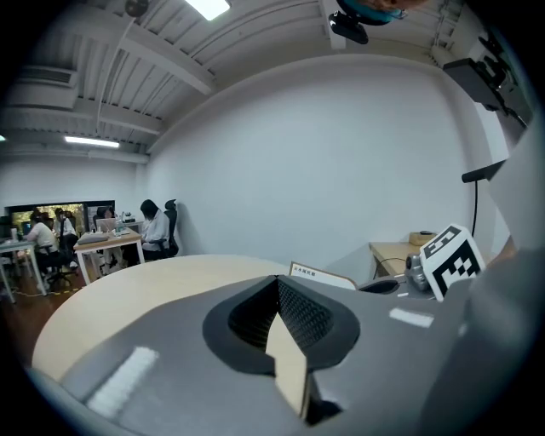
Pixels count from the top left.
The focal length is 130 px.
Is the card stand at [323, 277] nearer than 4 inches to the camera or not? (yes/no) No
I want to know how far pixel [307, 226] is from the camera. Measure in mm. 1100 millimetres
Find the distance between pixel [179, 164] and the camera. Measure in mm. 1778 millimetres
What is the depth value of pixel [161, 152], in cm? 206.0 centimetres
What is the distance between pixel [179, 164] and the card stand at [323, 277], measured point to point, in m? 2.474 metres
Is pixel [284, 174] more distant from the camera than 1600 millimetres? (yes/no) No
